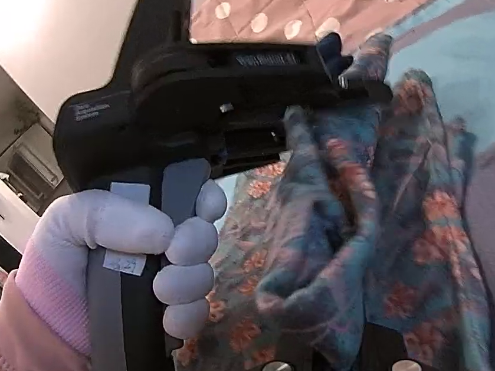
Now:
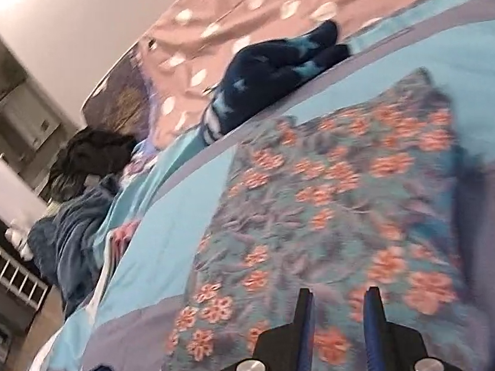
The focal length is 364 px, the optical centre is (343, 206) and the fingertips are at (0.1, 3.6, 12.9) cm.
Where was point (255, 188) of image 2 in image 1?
[258, 197]
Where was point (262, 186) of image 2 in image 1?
[265, 194]
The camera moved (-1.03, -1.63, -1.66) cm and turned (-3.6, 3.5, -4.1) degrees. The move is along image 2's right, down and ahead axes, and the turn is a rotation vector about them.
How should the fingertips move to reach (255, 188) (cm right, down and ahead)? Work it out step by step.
In image 1: (258, 197)
Lens distortion: small
With the camera's turn undone = (258, 197) rotated by (3.6, -3.5, 4.1) degrees = (236, 167)
Disparity in y = 167 - 188 = -21 px
Pixels from centre = 167 - 206 = -39 px
Depth = (focal length * move down - pixels from centre * move ahead) / disparity = (364 * (-1.63) - (-39) * (-1.66)) / (-21) = (-593.32 - 64.74) / (-21) = -658.06 / (-21) = 31.3 cm
Right of the camera = (x - centre x) * depth / focal length = (255 - 343) * 31.3 / 364 = -7.6 cm
Down from the camera = (y - centre y) * depth / focal length = (188 - 206) * 31.3 / 364 = -1.5 cm
From the fingertips = (right, down, depth) - fingertips = (-7.6, -1.5, 31.3) - (0.1, 3.6, 12.9) = (-7.7, -5.1, 18.4) cm
Would closing now pinch that exact spot? no
